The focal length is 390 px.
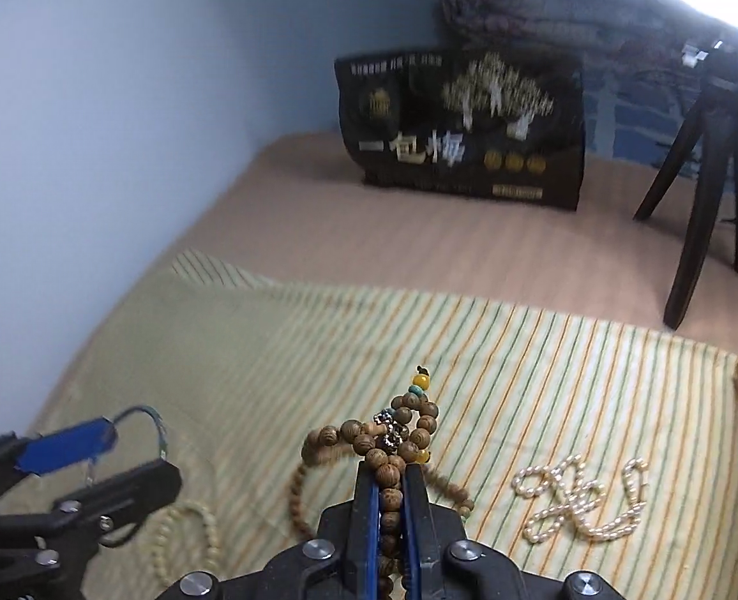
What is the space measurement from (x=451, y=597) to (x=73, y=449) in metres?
0.19

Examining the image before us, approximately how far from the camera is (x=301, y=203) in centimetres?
43.8

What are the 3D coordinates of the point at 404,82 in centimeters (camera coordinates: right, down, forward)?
(3.0, -20.6, 32.8)

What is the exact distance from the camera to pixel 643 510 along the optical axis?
0.14 m

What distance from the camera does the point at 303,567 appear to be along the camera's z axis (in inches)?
2.50

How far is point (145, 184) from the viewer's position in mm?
430

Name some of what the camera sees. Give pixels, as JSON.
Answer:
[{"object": "pearl strand", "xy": [578, 498]}, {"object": "brown wooden bead necklace", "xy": [412, 421]}]

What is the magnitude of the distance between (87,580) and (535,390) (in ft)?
1.13

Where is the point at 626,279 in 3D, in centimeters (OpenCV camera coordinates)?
(19.3, -2.3, 25.2)

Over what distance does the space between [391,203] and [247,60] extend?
1.163 feet

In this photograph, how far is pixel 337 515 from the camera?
86 mm

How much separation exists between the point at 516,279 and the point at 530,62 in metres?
0.18

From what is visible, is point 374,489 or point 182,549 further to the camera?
point 182,549

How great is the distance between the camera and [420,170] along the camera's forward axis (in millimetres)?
374

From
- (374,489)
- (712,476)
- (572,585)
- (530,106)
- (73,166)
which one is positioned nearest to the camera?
(572,585)

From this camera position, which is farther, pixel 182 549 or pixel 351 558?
pixel 182 549

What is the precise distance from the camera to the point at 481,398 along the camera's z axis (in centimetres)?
21.3

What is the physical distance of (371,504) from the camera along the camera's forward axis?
88 mm
